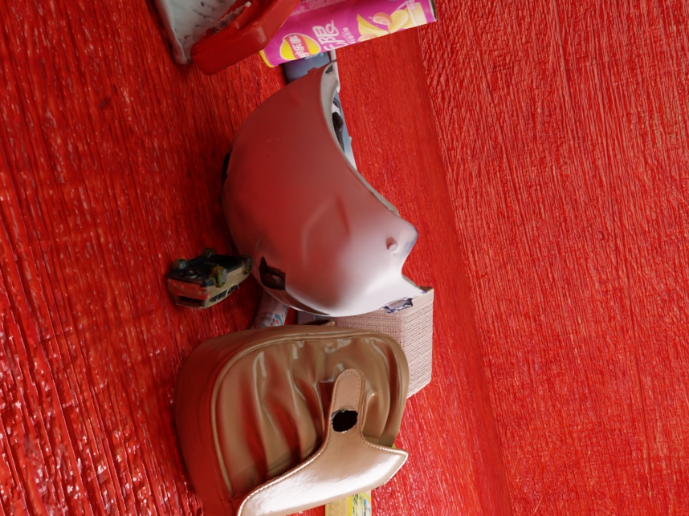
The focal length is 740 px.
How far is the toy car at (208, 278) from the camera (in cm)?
59.5
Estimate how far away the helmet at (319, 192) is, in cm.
69.2
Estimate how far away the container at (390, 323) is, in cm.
80.6
